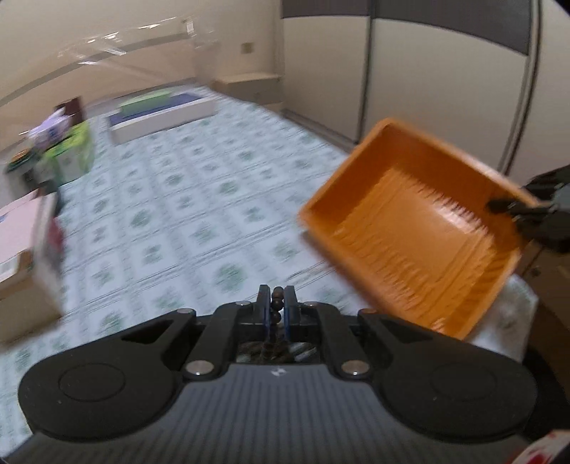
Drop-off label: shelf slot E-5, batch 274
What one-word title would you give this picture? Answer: Workspace
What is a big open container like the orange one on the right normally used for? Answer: It is normally used for holding or carrying items together.
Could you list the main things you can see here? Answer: Orange bin, patterned tabletop, boxes, black gripper
Is it pixel column 217, row 338 or pixel column 254, row 297 that's closer to the camera? Answer: Pretty sure it's pixel column 217, row 338.
Using depth, how far is pixel column 158, row 286 from the orange ribbed plastic tray at column 410, row 228? Answer: They're about 357mm apart.
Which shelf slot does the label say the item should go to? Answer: Slot E-5
